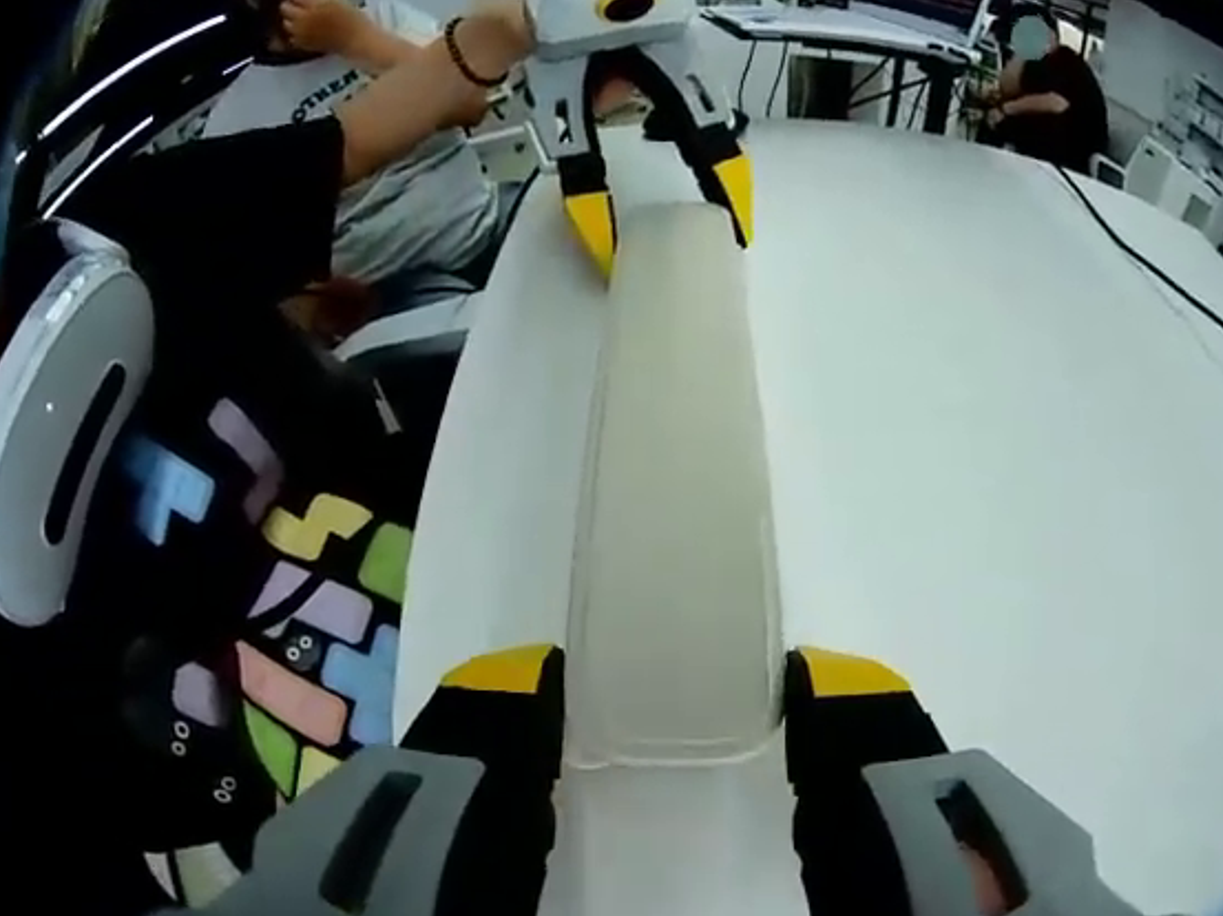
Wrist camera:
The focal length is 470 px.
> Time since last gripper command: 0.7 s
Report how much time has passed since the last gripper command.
It has been 0.7 s since the last gripper command.
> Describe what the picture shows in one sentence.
Two grippers with yellow-tipped jaws are at opposite ends of a long, pale case on a white table, with people sitting in the background.
> Width across the long white cutlery case seen at (x=680, y=521), please. Use m.
0.053
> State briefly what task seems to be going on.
Gripping a long pale case with two grippers
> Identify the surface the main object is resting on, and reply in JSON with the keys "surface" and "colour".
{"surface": "table", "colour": "white"}
